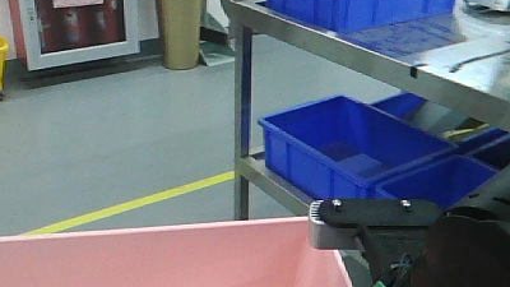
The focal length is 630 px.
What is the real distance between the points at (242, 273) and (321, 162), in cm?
120.0
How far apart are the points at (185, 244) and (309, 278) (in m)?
0.113
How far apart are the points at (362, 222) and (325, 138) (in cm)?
171.2
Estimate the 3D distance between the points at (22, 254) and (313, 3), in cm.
129.0
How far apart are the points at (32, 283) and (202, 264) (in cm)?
13.6
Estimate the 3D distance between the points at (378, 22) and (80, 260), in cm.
132.4
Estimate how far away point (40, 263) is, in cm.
48.6
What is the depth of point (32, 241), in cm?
47.5
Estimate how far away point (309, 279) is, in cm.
53.3
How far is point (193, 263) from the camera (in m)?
0.513
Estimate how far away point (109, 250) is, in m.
0.488
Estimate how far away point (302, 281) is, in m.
0.539
